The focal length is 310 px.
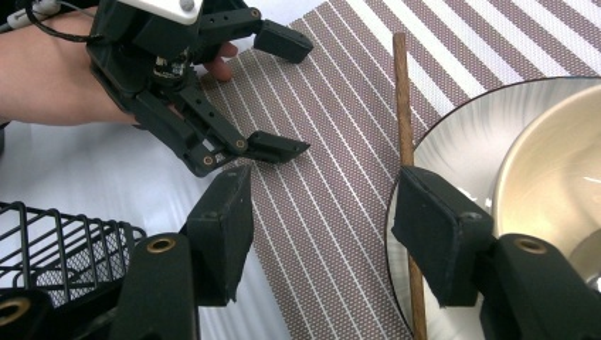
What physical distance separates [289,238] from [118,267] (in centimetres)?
12.1

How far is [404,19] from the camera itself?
9.27 inches

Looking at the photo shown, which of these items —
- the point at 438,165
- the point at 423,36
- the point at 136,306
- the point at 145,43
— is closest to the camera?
the point at 136,306

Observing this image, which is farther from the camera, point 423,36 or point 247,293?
point 423,36

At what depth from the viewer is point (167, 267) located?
0.062m

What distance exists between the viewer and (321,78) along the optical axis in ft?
0.778

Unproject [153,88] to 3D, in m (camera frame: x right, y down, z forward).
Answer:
(-0.083, -0.046, 0.174)

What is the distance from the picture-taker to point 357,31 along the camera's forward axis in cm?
24.2

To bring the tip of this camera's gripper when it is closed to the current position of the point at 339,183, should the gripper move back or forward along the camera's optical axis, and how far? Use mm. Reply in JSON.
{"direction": "forward", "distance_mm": 95}

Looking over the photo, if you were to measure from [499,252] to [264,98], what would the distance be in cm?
20.6

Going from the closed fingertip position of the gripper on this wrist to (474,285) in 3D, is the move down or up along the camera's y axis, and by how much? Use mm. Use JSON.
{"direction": "down", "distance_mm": 21}

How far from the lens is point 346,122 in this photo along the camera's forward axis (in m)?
0.220

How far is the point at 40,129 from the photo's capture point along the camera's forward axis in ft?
0.973

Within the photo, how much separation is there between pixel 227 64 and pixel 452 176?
187 millimetres

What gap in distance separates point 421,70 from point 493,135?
0.227ft

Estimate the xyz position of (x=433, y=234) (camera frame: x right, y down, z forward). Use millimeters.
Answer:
(34, 16, 78)

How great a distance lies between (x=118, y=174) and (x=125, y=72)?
0.129 metres

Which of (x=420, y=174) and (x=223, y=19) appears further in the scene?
(x=223, y=19)

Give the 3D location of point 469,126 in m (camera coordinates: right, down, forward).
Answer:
(0.098, -0.025, 0.177)

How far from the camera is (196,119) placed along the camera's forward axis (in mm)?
184

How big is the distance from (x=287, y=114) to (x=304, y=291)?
0.414 ft

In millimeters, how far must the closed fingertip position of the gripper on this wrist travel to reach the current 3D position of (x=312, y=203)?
96

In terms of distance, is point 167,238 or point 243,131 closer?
point 167,238

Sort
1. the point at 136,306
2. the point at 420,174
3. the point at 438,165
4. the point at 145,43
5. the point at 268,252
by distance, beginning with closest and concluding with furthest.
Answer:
the point at 136,306, the point at 420,174, the point at 145,43, the point at 438,165, the point at 268,252

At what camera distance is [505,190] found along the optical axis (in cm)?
11.4

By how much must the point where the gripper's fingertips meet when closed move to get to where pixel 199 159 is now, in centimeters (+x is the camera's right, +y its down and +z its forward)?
(-6.4, -1.2, 5.6)

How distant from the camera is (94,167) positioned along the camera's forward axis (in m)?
0.265
